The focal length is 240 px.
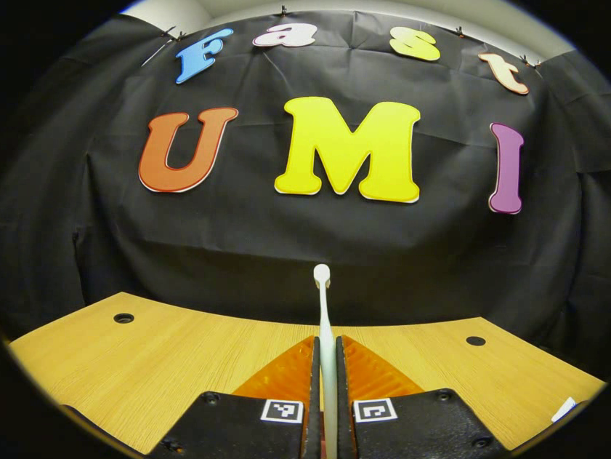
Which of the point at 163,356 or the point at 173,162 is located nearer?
the point at 163,356

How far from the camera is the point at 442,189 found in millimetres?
504

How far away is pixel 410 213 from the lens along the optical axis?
0.51m

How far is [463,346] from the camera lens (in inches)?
13.79

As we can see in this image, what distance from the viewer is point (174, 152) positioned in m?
0.53

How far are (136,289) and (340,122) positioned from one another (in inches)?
29.95

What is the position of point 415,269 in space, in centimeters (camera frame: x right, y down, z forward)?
(26.2, 10.7, 50.4)

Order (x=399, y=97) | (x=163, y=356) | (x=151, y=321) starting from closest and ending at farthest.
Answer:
(x=163, y=356) < (x=151, y=321) < (x=399, y=97)

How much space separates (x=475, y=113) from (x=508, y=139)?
14.3 centimetres

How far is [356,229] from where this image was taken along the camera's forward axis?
50.8cm

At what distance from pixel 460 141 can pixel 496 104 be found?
35.1 centimetres

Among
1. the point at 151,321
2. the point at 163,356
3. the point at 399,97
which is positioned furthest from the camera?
the point at 399,97

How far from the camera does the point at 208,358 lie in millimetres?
313

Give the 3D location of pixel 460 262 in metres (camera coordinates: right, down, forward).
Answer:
(0.400, 0.092, 0.501)

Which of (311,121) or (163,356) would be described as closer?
(163,356)

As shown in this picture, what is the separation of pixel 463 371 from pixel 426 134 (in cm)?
62.9

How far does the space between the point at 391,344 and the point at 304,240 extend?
31.6cm

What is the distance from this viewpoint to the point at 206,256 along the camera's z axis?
0.51 meters

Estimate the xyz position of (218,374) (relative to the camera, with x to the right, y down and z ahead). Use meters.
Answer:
(-0.142, 0.247, 0.272)

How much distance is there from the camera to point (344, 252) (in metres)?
0.51

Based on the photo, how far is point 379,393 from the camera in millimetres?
63

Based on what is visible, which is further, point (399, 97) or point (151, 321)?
point (399, 97)

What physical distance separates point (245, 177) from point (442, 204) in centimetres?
48.5
